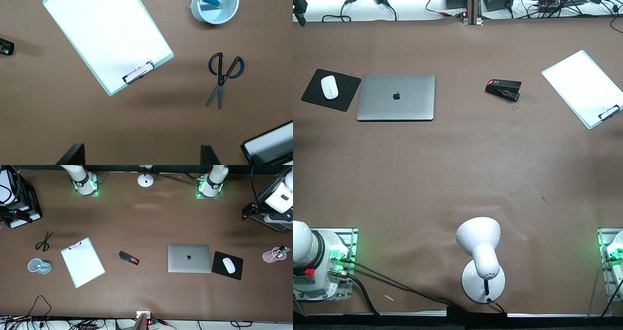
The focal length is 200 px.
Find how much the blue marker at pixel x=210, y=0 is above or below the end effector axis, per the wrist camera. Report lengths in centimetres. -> Up 19.8 centimetres.
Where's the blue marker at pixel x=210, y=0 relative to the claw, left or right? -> Right.
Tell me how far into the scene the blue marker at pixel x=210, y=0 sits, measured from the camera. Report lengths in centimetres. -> 43.6 centimetres.
